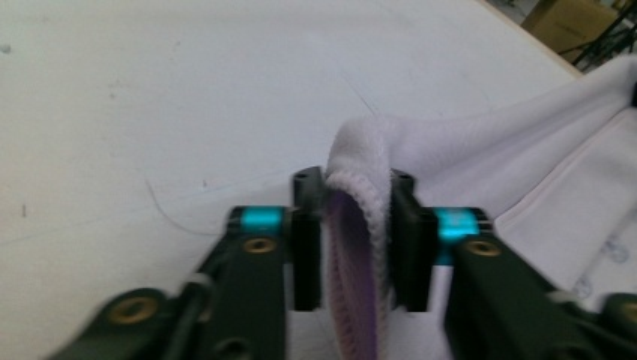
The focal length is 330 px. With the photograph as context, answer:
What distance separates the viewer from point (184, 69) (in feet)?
0.64

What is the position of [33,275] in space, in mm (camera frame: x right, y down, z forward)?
(-97, 32, 110)

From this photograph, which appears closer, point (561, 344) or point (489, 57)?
point (561, 344)

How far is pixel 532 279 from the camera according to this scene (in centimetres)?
6.1

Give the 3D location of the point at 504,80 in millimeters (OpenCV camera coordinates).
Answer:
(184, -100, 323)

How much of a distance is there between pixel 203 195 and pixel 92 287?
5.3 centimetres

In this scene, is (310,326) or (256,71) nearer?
(310,326)

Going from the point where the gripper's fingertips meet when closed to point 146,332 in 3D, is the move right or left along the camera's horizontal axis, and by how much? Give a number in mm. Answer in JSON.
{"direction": "left", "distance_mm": 36}

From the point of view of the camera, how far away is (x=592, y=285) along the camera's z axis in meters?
0.18

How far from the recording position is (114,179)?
140 mm

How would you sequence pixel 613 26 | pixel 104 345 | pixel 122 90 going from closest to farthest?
pixel 104 345
pixel 122 90
pixel 613 26

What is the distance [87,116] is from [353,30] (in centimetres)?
22.1

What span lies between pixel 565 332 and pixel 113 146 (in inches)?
6.70

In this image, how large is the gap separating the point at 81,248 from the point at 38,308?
0.87 inches

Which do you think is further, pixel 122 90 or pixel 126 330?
pixel 122 90

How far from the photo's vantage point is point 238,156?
16.7 centimetres

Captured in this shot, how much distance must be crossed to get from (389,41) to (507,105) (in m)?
0.12

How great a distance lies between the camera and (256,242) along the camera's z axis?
71 millimetres

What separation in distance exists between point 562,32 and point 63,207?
2898 mm

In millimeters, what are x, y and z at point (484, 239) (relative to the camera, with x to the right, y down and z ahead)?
(37, 13, 73)

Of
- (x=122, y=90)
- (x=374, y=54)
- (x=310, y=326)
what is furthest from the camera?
(x=374, y=54)

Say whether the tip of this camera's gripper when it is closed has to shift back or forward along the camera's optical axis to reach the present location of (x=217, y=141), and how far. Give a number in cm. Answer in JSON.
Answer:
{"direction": "forward", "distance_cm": 5.5}

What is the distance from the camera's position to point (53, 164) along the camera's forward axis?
13.5cm

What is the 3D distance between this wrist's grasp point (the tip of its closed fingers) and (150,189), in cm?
8.7

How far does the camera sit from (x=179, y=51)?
203 mm

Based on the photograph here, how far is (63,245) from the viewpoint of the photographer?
0.12 meters

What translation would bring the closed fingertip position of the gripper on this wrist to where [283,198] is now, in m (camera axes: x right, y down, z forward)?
(-0.027, 0.002, 0.045)
